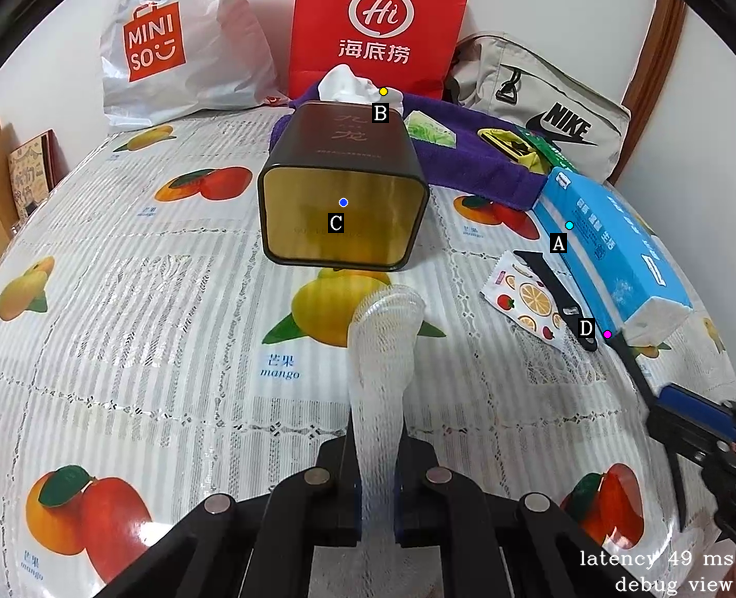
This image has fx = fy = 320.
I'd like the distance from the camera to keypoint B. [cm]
27.9
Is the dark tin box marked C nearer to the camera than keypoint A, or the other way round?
dark tin box marked C
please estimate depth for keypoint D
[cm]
17.7
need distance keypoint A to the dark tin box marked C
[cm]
19.5
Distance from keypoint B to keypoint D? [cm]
30.1
